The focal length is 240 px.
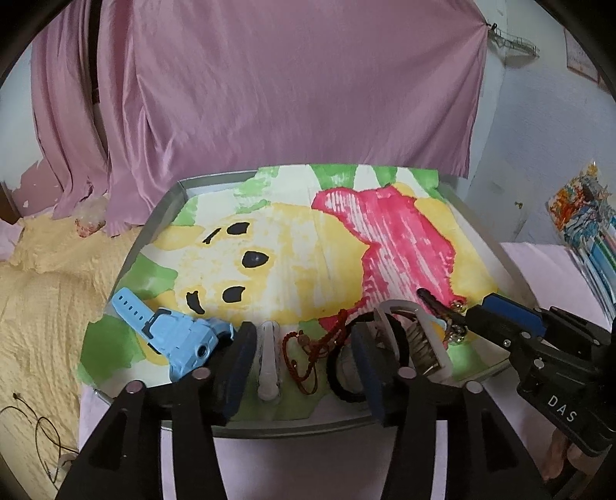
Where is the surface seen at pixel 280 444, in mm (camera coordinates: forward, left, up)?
(108, 14, -101)

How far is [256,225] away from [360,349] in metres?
0.171

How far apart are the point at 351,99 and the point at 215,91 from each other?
1.551 ft

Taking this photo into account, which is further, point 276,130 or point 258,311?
point 276,130

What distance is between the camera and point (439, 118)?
0.711 metres

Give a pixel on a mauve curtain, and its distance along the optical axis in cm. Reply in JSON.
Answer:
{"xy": [270, 85], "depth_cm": 61.0}

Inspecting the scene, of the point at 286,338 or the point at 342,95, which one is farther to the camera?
the point at 342,95

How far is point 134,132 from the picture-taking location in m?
0.539

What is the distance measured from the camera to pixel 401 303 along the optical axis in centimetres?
14.1

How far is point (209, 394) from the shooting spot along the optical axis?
0.067m

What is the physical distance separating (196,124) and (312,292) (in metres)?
0.753

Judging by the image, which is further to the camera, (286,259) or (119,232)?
(119,232)

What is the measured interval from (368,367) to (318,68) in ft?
2.876

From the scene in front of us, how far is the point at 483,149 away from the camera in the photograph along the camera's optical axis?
91.2cm

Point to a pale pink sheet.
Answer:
(539, 265)

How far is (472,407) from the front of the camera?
52mm

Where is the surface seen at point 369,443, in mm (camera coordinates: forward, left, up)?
(109, -38, -104)

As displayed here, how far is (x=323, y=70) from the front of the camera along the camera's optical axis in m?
0.596

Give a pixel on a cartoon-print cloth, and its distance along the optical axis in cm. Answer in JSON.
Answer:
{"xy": [277, 246], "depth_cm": 21.3}

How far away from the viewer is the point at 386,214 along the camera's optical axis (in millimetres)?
250
